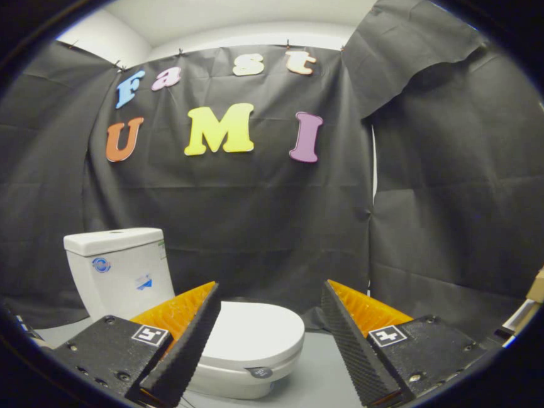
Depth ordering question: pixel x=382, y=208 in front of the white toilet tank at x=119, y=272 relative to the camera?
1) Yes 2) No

2) No

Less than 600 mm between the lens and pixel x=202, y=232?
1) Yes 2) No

2) No

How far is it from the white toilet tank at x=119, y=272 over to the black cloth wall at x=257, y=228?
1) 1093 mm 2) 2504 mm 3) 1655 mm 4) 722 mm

4) 722 mm

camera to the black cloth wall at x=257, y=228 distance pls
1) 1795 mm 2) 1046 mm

2) 1046 mm

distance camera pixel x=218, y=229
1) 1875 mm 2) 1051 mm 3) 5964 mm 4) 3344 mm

2) 1051 mm

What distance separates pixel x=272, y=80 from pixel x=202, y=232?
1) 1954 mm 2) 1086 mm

2) 1086 mm

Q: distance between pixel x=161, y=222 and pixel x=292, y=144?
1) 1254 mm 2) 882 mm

2) 882 mm

